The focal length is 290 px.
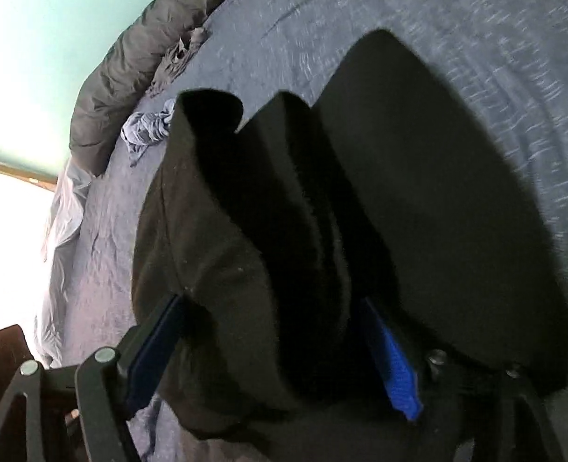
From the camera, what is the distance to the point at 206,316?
120 mm

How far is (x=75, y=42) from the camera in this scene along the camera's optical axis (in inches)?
28.00

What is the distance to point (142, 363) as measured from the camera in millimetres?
75

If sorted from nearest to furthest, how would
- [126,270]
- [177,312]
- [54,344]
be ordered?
[177,312]
[126,270]
[54,344]

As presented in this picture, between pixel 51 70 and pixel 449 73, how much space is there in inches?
56.28

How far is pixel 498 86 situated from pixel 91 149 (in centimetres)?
111.1

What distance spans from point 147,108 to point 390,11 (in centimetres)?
67.0

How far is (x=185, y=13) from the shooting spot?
54.1cm

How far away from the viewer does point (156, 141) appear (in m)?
0.467

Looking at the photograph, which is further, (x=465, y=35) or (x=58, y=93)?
(x=58, y=93)

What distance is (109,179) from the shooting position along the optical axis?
31.20 inches

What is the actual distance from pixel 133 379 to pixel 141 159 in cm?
56.2

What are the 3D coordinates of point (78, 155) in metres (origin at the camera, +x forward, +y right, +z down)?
(0.857, -0.768, -0.281)

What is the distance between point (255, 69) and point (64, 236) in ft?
3.888

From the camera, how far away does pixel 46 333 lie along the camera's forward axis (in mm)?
829

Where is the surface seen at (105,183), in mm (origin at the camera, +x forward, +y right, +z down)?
(828, -597, -156)

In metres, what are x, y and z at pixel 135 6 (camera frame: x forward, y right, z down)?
(0.651, -0.491, -0.750)

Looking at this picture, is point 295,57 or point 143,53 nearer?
point 295,57

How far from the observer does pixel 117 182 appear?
2.185 feet

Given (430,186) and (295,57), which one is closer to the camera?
(430,186)

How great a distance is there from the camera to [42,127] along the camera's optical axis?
111.6cm

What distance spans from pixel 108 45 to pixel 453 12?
1.140m

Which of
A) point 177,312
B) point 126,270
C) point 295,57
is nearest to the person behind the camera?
point 177,312
